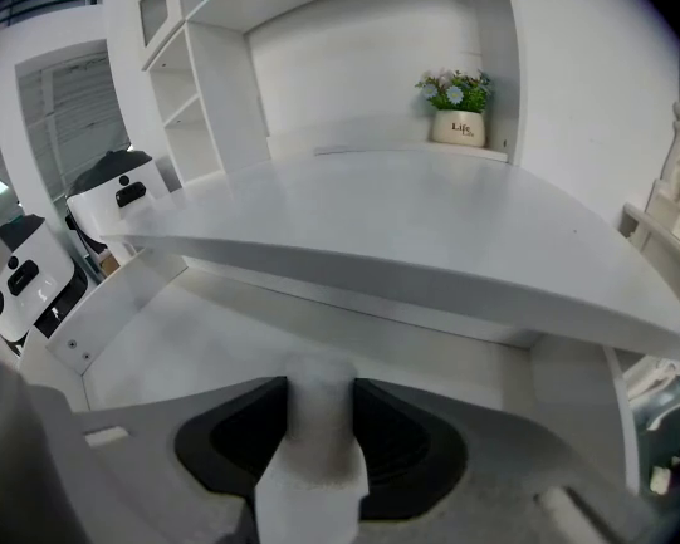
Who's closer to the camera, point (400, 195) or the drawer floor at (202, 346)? point (400, 195)
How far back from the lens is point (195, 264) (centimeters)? 29 cm, roughly.
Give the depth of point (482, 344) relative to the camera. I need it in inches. I'd say 6 in.
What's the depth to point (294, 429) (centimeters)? Close to 8 cm.
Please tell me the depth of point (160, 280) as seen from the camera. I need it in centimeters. Depth: 26 cm.
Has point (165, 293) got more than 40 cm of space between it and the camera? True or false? false
